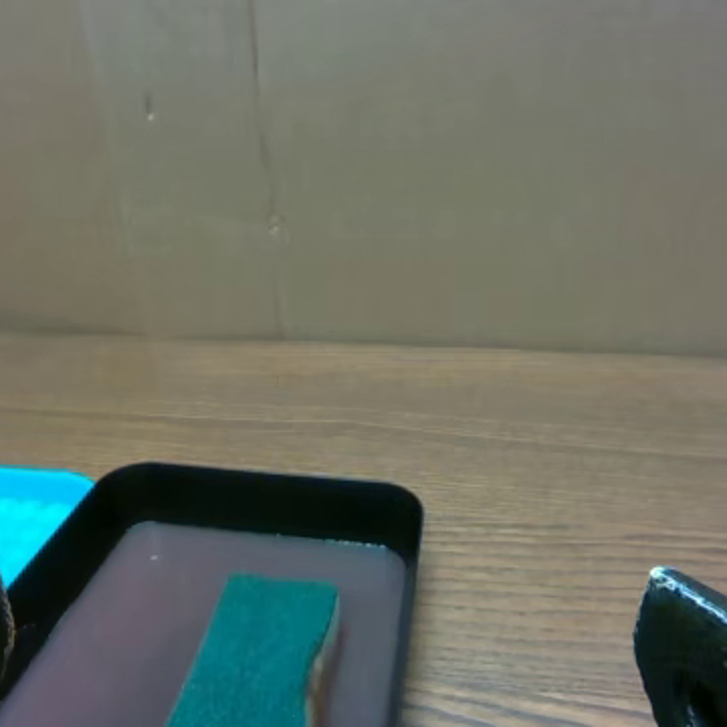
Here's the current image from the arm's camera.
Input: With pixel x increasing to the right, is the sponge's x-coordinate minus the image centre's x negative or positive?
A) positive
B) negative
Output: B) negative
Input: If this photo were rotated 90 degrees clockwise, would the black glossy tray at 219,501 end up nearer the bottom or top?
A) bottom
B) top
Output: B) top
